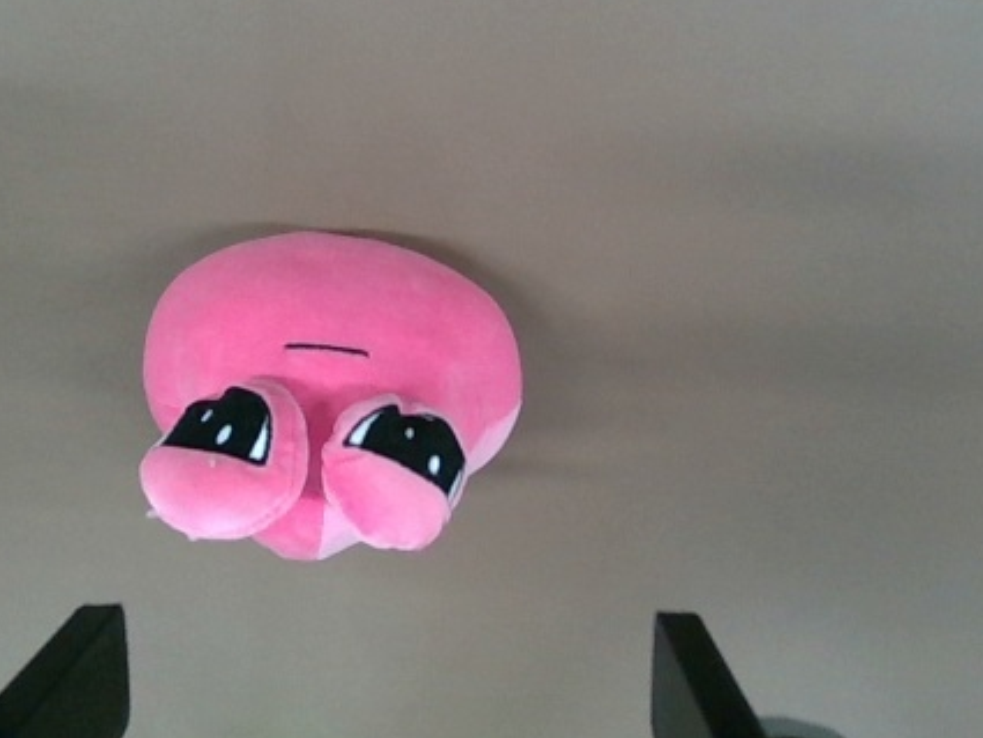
Which way and how far, horizontally and vertically, to line the fingers up with the hot-pink toy? A rough figure will do.
Answer:
4 centimetres to the left, 1 centimetre up.
if the hand moves 30 centimetres straight ahead, does it still fall short of the hot-pink toy
Answer:
Nope.
